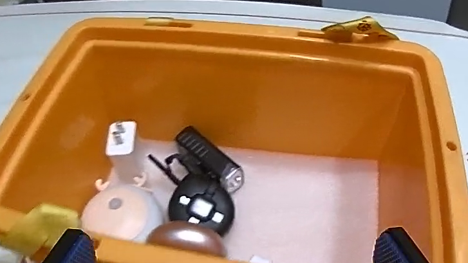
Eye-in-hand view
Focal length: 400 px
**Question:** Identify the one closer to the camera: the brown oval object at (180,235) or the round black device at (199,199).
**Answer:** the brown oval object

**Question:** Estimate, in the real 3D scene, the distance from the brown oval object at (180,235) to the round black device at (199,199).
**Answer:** 5.0 centimetres

